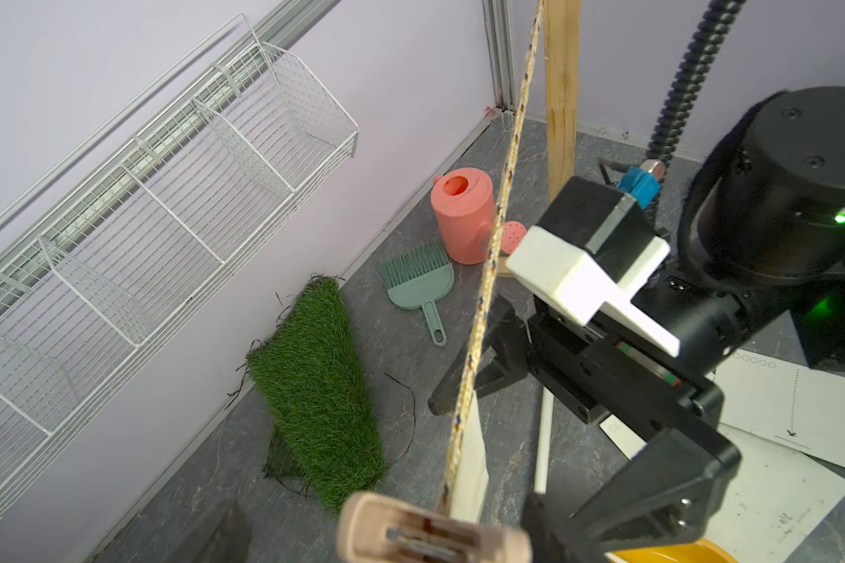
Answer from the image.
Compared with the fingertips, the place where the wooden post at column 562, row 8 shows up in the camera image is higher.
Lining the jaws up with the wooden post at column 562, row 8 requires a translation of 147 millimetres right and 132 millimetres up.
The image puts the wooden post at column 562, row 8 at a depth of 314 millimetres.
